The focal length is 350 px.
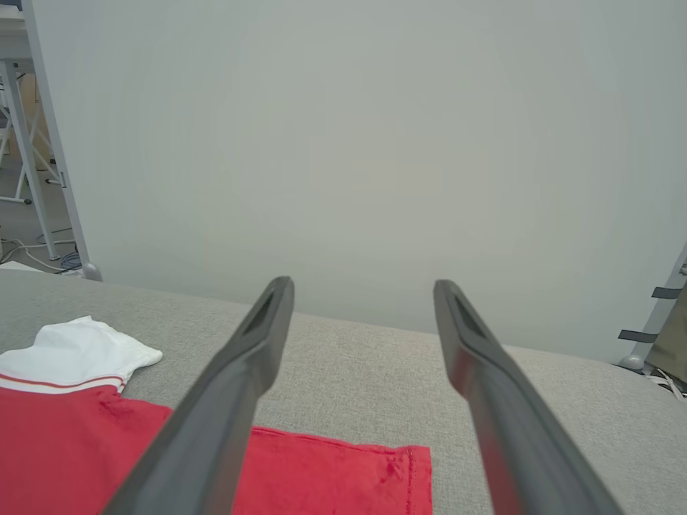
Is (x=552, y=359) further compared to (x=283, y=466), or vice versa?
(x=552, y=359)

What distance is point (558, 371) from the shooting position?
0.412 m

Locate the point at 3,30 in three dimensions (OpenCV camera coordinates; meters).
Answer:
(-0.760, -0.509, 0.746)

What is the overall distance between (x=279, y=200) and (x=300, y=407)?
1.399ft

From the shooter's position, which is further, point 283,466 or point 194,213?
point 194,213

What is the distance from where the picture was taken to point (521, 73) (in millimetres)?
499

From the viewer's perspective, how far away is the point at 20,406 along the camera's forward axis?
297 millimetres

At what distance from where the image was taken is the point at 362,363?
0.392 meters

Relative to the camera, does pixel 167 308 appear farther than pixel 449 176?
No

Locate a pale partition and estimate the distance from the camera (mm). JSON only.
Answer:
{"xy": [394, 143], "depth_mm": 577}

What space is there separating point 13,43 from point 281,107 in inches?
29.73

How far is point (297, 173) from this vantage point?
634mm

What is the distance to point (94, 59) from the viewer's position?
634 mm

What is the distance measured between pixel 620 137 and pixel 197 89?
2.241ft

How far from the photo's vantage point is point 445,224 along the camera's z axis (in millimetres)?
613

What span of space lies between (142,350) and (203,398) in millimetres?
367

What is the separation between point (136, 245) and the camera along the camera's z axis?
0.786 metres

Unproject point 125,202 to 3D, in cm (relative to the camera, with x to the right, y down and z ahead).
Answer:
(-46.3, -11.6, 74.5)
